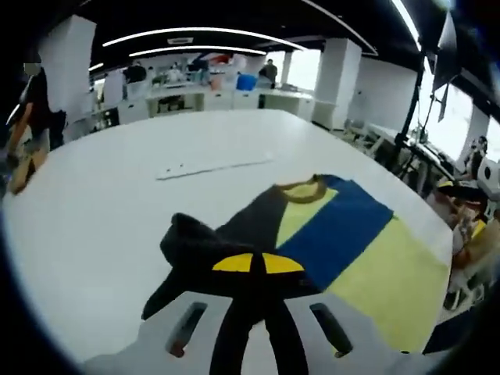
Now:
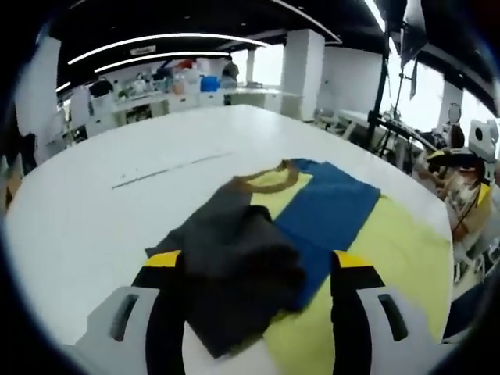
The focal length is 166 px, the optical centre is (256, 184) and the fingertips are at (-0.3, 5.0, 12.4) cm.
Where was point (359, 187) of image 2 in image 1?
[376, 206]
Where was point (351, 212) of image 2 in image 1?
[364, 229]
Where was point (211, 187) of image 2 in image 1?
[252, 193]
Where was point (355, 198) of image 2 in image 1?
[371, 217]
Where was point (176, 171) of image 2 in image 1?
[218, 172]
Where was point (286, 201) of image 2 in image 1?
[313, 213]
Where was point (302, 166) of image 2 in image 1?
[330, 181]
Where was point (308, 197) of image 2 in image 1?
[331, 211]
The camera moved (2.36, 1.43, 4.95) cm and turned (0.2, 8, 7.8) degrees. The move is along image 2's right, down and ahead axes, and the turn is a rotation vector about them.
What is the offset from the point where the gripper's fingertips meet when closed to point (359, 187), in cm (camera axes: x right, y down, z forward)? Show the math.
Same point in image 1: (376, 206)
Lens distortion: too large to triangulate
Depth ≈ 28.7 cm
Right of the camera ≈ 20.6 cm
Down from the camera ≈ 0.5 cm
Offset = (right, down, depth) - fingertips = (20.6, 0.5, 28.7) - (-0.3, 5.0, 12.4) = (20.9, -4.5, 16.3) cm
Is that point where the fingertips would close? no
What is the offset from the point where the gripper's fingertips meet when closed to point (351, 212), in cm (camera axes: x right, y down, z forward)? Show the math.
Same point in image 1: (364, 229)
Lens distortion: too large to triangulate
Depth ≈ 23.2 cm
Right of the camera ≈ 15.1 cm
Down from the camera ≈ 4.5 cm
Offset = (right, down, depth) - fingertips = (15.1, 4.5, 23.2) - (-0.3, 5.0, 12.4) = (15.4, -0.5, 10.8) cm
Is that point where the fingertips would close? no
